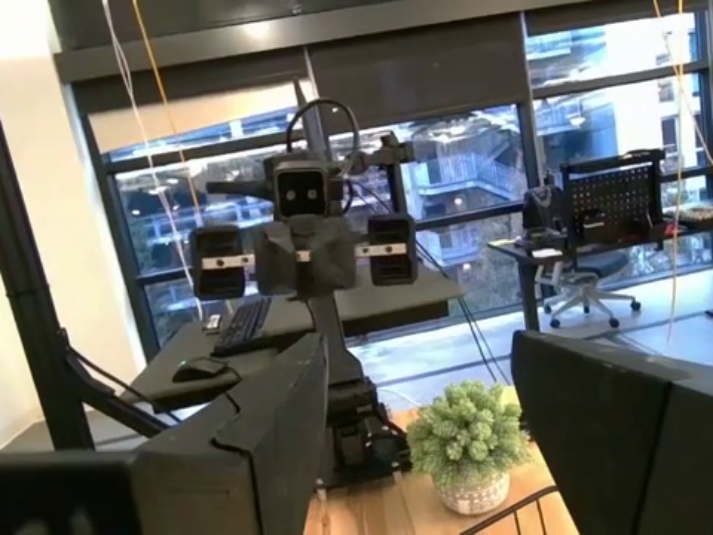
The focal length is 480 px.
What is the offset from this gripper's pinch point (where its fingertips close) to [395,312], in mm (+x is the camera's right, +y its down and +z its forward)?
(73, 82, 954)

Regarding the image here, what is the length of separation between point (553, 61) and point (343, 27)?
1628mm

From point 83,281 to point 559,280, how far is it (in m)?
3.44

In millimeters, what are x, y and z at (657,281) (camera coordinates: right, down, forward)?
(2457, 115, 3792)

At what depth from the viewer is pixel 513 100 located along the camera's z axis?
3.59 meters

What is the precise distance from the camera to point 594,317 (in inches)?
139.45

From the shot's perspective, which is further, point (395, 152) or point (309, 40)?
point (309, 40)

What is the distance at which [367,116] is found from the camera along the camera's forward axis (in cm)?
357.0

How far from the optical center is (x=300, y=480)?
0.258 feet

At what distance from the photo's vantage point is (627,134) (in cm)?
371.7

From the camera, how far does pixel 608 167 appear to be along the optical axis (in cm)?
229.1

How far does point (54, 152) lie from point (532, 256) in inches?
126.67

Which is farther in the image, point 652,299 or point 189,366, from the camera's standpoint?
point 652,299

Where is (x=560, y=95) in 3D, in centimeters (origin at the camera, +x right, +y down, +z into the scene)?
(159.4, -133.8, 366.0)

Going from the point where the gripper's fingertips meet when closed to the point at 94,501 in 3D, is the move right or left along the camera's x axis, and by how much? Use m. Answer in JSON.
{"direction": "left", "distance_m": 0.034}

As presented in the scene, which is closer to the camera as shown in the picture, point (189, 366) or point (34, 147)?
point (189, 366)

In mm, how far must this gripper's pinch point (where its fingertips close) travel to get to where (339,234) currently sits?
275

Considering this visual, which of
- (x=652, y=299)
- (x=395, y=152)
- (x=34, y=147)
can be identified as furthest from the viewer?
(x=652, y=299)

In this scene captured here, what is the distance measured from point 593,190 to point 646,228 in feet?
1.11

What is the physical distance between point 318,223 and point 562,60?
395.3 centimetres

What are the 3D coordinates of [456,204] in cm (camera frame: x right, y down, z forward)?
(78.0, -48.9, 369.2)

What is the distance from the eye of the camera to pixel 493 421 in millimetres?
542

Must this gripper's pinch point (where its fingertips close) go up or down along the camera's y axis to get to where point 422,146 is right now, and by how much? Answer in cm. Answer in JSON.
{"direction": "up", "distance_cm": 93.7}

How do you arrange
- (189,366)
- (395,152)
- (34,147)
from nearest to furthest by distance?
(189,366), (395,152), (34,147)

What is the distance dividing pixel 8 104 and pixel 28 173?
1.470 feet

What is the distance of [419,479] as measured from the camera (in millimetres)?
652

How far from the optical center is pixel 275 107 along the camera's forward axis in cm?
356.8
